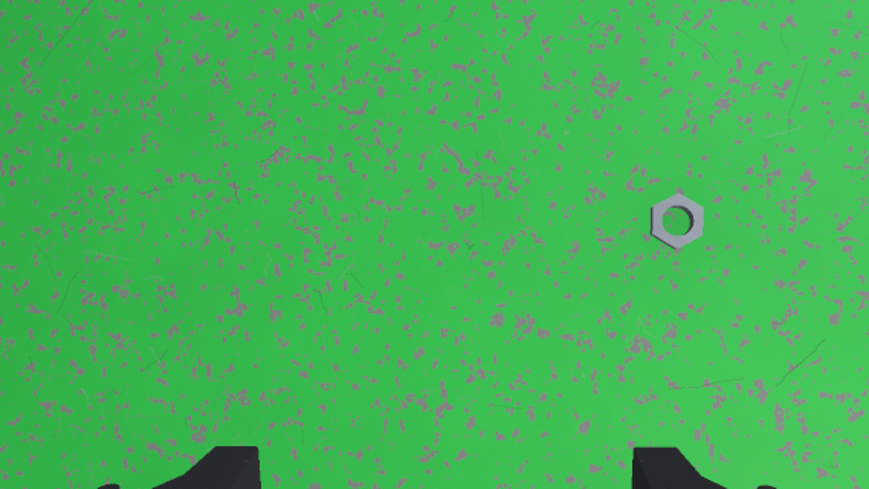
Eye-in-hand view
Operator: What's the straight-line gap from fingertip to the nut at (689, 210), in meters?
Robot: 0.120
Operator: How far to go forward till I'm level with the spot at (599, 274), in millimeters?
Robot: 88
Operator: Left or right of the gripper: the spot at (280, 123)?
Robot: left
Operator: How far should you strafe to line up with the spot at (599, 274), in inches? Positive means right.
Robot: 1.9
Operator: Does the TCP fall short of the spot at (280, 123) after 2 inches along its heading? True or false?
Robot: True
